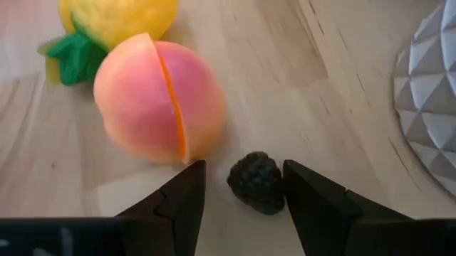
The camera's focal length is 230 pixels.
**Question:** gripper aperture needed for the small dark berry, in cm? Digits only.
**Answer:** 2.1

**Question:** I want to know how far the pink-red fruit near (160, 99) is from the small dark berry near (257, 180). (Unit: cm) Digits only.
**Answer:** 5.1

**Question:** Can you tell how far the pink-red fruit is from the camera, in cm? Digits only.
**Answer:** 8.3

